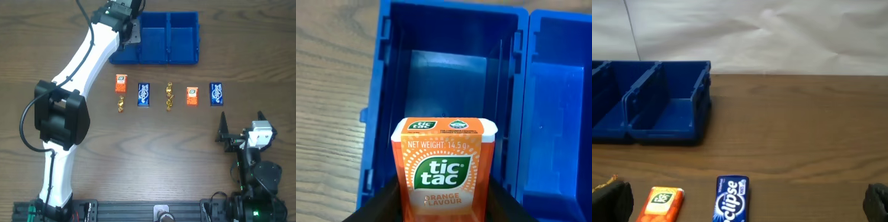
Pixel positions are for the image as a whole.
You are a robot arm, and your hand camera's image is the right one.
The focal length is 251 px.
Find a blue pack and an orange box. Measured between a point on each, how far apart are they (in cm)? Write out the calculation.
Blue pack: pixel (728, 207), depth ≈ 25.8 cm
Orange box: pixel (657, 213), depth ≈ 25.9 cm
Difference across the image ≈ 7.5 cm
Depth difference = 25.9 - 25.8 = 0.1 cm
Distance = √(difference across the image² + depth difference²) = √(7.5² + 0.1²) = 7.5 cm
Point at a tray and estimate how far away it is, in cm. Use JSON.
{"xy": [667, 112], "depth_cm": 45.1}
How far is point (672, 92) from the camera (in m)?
0.481
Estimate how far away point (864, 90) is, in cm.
53.6
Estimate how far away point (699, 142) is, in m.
0.387
